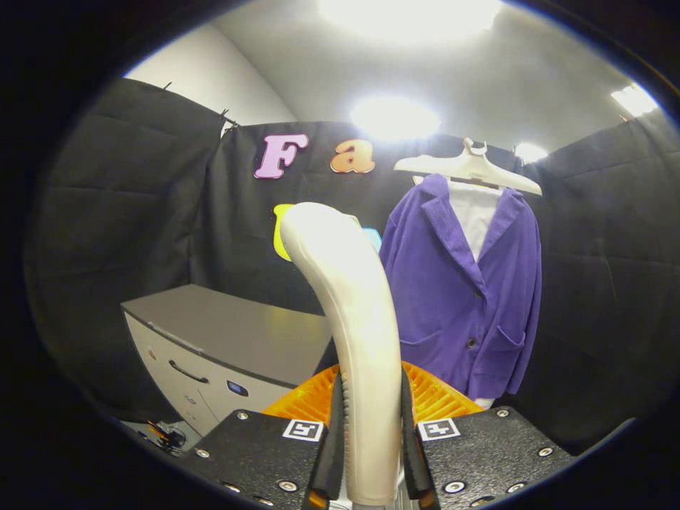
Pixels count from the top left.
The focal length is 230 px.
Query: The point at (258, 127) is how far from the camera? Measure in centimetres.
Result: It's about 111.6 cm away.
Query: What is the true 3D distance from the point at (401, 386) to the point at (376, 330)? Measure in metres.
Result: Somewhere around 0.039 m.
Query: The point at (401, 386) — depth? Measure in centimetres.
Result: That's 10.0 cm.
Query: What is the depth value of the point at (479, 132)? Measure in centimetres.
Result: About 229.7 cm from the camera.
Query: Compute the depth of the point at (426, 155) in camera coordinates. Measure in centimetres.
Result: 107.1 cm.
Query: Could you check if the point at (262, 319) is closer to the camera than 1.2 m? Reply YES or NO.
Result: YES
